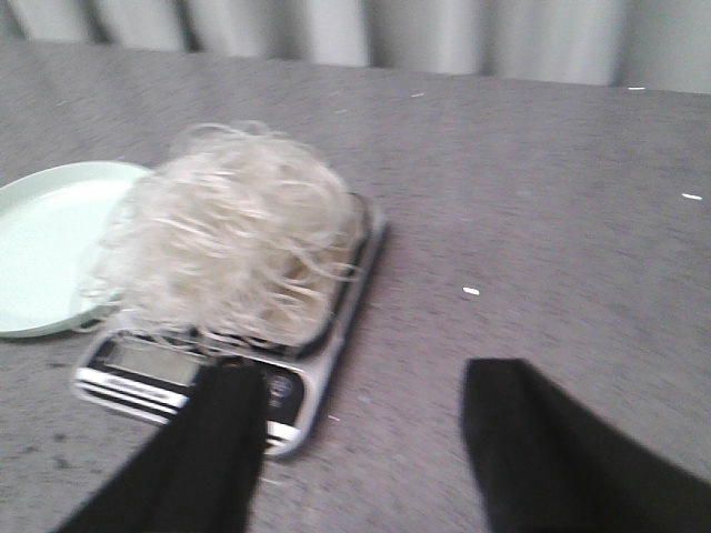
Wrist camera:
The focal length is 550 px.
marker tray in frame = No.
